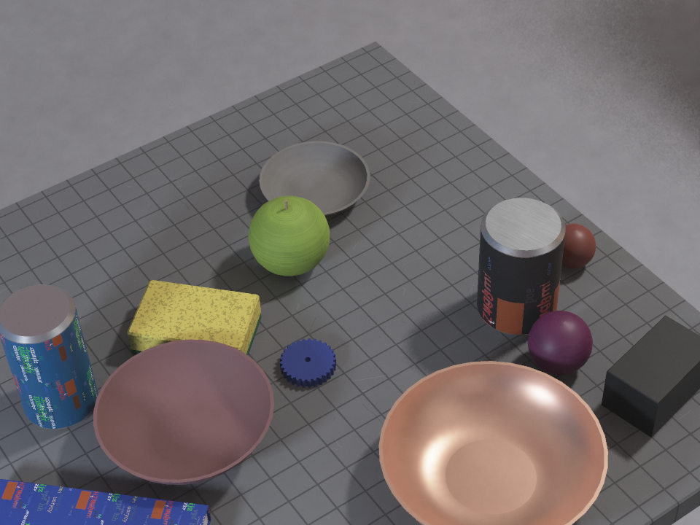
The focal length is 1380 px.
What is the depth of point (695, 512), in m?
2.007
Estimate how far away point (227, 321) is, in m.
1.245
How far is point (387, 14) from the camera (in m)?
2.887
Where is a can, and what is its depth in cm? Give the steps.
Position in the image: (47, 356)
Edge pixels: (9, 366), (85, 347)
Size in pixels = √((85 − 9)² + (366 − 347)²) = 78 px
Physical size ≈ 6.4 cm
Depth = focal length × physical size ÷ size in pixels = 1380 × 6.4 ÷ 78 = 113.2 cm
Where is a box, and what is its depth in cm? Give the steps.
Position in the image: (655, 377)
Edge pixels: (629, 349), (684, 404)
Size in pixels = √((684 − 629)² + (404 − 349)²) = 78 px
Physical size ≈ 6.8 cm
Depth = focal length × physical size ÷ size in pixels = 1380 × 6.8 ÷ 78 = 120.3 cm
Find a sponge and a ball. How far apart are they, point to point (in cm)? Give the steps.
Sponge: at (194, 316), depth ≈ 125.1 cm
Ball: at (560, 342), depth ≈ 118.9 cm
Offset across the image ≈ 32.3 cm
Depth offset = 125.1 − 118.9 = 6.2 cm
Total distance = √(offset across the image² + depth offset²) = √(32.3² + 6.2²) = 32.9 cm
